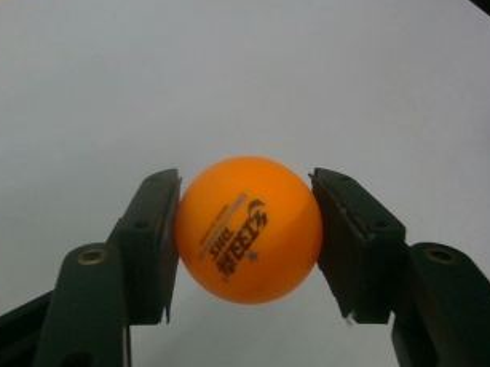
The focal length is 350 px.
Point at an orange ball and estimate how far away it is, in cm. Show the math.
Location: (248, 224)
Endpoints: (176, 229), (321, 229)
Apparent size = 321 - 176 = 145 px
True size: about 3.6 cm
Distance = focal length * true size / apparent size = 350 * 3.6 / 145 = 8.7 cm
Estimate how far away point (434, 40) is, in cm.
36.3
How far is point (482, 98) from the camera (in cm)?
33.5
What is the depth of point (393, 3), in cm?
37.8
